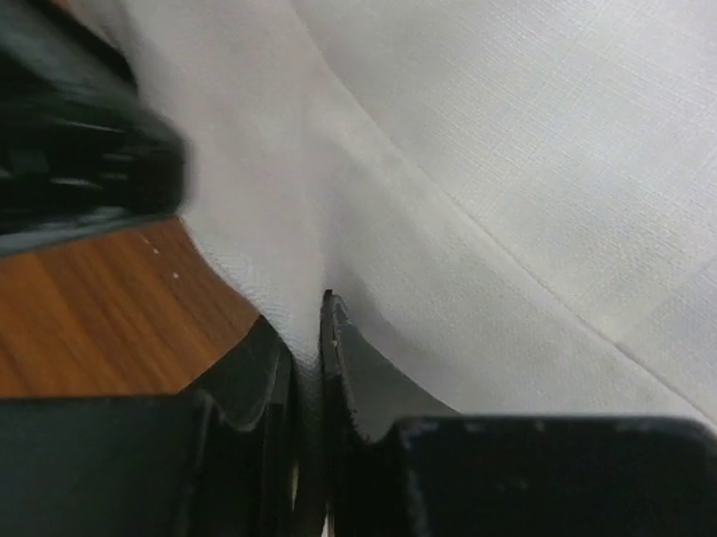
Q1. In this image, how far are the gripper's fingertips from the cloth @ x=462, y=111? Use a full sentence.
A1. Measured from the fingertips, the cloth is 6.4 cm away.

